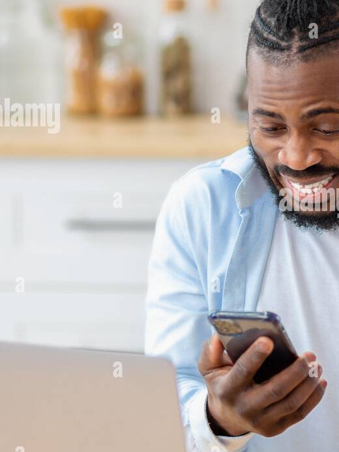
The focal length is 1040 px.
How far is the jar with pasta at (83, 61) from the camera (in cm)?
277.7
